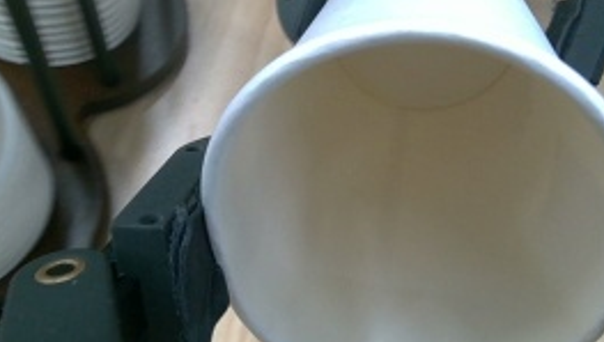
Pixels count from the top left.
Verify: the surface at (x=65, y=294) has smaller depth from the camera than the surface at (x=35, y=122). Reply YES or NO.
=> YES.
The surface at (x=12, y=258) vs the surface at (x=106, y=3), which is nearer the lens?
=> surface at (x=12, y=258)
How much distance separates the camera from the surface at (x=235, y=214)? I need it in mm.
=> 84
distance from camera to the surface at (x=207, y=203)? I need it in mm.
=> 76
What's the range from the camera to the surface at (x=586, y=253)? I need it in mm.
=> 76
